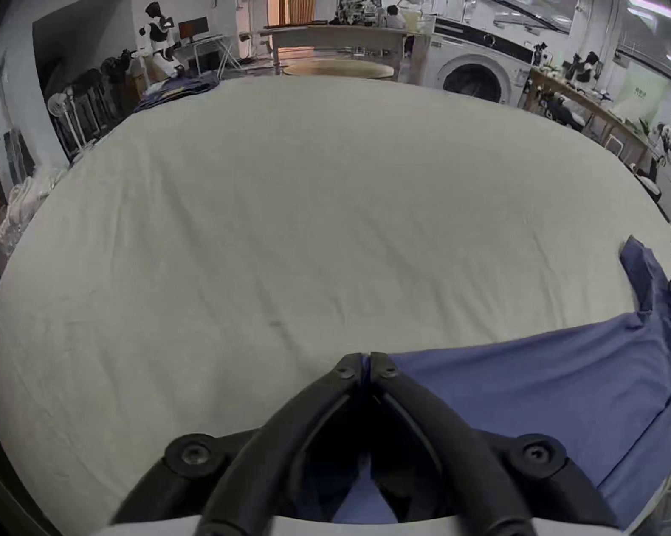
Depth-wise, of the spot at pixel <286, 152> and the spot at pixel <491, 388>, the nearer is the spot at pixel <491, 388>.
Depth-wise, of the spot at pixel <468, 353> and the spot at pixel <266, 148>, the nearer is the spot at pixel <468, 353>.
Depth-wise, of the spot at pixel <441, 190> and the spot at pixel <223, 140>, the nearer is the spot at pixel <441, 190>.
Measured from the camera, the spot at pixel <161, 305> is 18 cm away.
